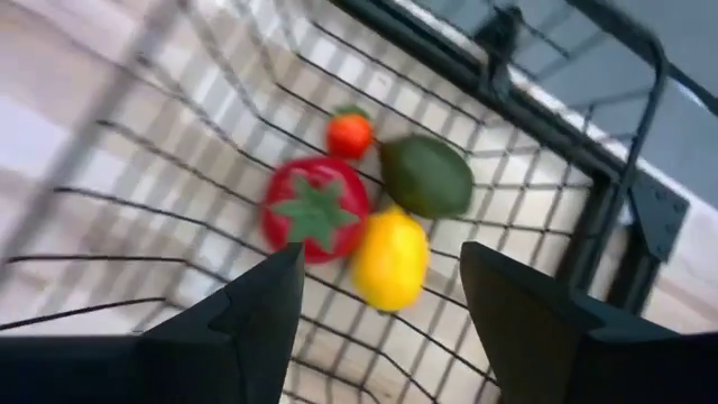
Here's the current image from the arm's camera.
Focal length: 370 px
Compute the offset of the yellow lemon from the fingertips (where they meet when closed) in the camera frame, x right, y down, z forward, in cm. 1.0, 1.9, 11.8
